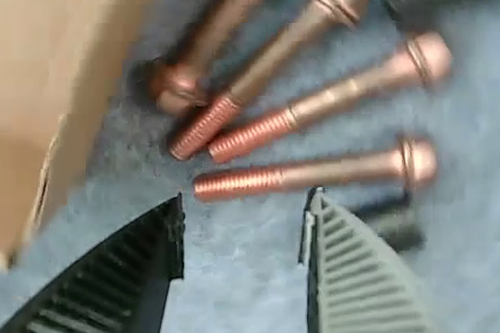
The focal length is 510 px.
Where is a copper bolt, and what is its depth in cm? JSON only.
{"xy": [422, 63], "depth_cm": 13.6}
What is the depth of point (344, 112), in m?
0.160
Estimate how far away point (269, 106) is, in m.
0.162
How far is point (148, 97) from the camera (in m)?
0.165
